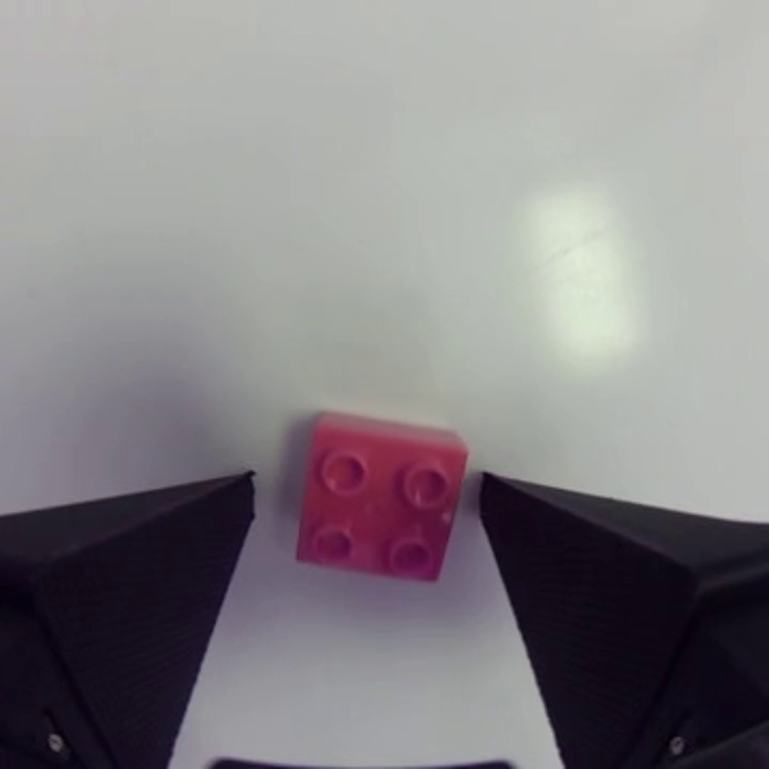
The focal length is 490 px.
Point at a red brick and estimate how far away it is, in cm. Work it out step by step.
Location: (383, 496)
Edge pixels: (302, 484), (456, 510)
Apparent span = sqrt((456 - 302)^2 + (510 - 484)^2) = 156 px
Actual span ≈ 3.2 cm
Depth = focal length * actual span / apparent span = 490 * 3.2 / 156 = 10.1 cm
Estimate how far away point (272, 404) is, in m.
0.115
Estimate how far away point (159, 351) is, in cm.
11.5
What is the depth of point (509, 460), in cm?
11.5
